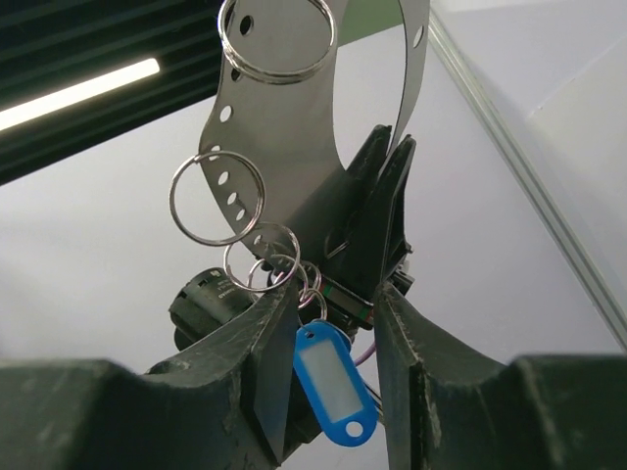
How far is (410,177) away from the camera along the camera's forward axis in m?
0.850

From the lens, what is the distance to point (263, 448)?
0.085m

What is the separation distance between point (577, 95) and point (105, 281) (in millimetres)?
872

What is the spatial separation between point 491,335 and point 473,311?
0.182 feet

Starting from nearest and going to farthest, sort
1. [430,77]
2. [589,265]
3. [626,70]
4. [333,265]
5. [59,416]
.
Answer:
[59,416] < [333,265] < [626,70] < [589,265] < [430,77]

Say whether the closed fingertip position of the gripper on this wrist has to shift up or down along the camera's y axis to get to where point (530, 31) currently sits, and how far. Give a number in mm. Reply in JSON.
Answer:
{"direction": "up", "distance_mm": 377}

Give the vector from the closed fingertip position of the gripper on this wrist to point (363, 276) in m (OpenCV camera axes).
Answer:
(0.018, 0.001, 0.063)

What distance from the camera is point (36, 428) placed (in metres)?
0.032

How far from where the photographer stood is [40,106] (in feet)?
6.663

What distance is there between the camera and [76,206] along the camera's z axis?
0.785m

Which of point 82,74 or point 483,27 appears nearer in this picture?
point 483,27

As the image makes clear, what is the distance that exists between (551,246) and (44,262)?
957mm

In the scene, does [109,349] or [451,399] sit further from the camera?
[109,349]

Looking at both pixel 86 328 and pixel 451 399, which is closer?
pixel 451 399

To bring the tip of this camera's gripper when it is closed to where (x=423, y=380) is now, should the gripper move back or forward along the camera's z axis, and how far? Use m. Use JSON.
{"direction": "back", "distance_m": 0.084}

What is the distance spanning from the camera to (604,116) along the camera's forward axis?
657 mm

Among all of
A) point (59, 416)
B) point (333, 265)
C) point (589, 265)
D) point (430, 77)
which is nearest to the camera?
point (59, 416)

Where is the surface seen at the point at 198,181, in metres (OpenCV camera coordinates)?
(-0.214, -0.100, 0.811)

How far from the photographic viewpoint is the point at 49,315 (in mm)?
741

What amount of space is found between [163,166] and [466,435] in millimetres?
833

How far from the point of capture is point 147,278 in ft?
2.506

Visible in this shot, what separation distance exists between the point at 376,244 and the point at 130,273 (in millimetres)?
661

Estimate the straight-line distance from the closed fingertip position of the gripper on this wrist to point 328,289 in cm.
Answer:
7.2

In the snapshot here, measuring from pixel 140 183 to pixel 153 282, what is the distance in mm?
186

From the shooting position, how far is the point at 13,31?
206.6cm

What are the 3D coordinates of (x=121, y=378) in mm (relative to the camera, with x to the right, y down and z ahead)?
(-16, 12, 37)

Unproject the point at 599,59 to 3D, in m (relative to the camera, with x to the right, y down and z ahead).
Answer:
(0.443, -0.273, 0.625)
